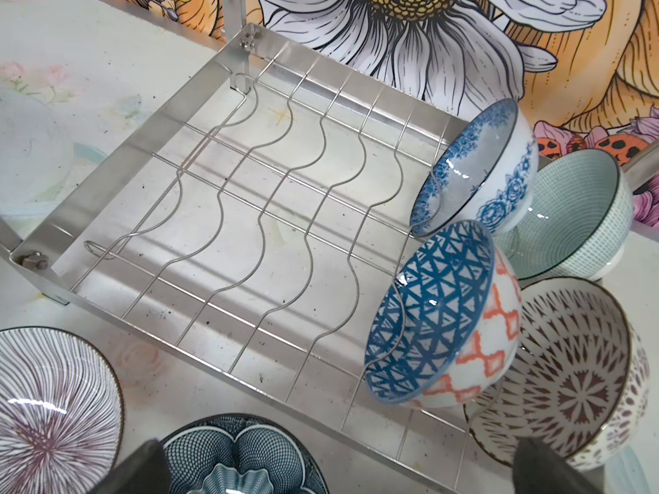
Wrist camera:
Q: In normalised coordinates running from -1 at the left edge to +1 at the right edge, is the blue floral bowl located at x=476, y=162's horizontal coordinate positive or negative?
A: positive
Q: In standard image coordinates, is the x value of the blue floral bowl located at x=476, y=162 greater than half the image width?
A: yes
